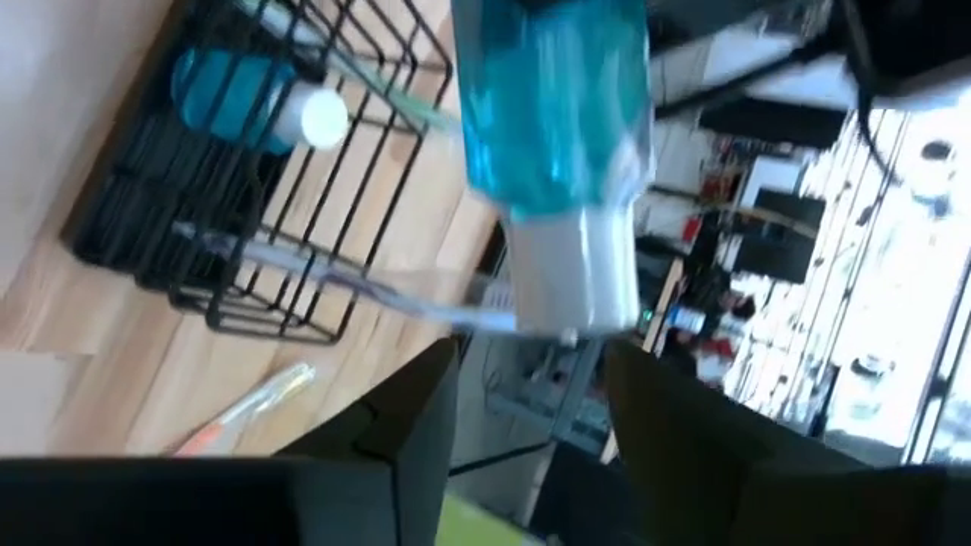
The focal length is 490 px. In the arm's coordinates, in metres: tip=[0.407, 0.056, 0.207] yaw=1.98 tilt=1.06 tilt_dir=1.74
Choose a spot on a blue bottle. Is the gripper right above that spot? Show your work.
Blue bottle: pixel (204, 65)
Spot straight below the gripper: (54, 177)
Offset right in the image ≈ 0.059 m
Offset up in the image ≈ 0.036 m
Image right, in the arm's axes = (cos(yaw), sin(yaw)) = (cos(1.98), sin(1.98)) = (-0.398, 0.917)
Image up, in the arm's axes = (-sin(yaw), cos(yaw)) = (-0.917, -0.398)
Move = offset right × image right + offset up × image up = 0.059 × (-0.398, 0.917) + 0.036 × (-0.917, -0.398) = (-0.056, 0.040) m
Goal = tip + move = (0.407, 0.056) + (-0.056, 0.040) = (0.351, 0.096) m
Length of the move = √((-0.056)² + 0.040²) = 0.069 m
Lined up (within 0.02 m)? 0.069 ≥ 0.02, so no
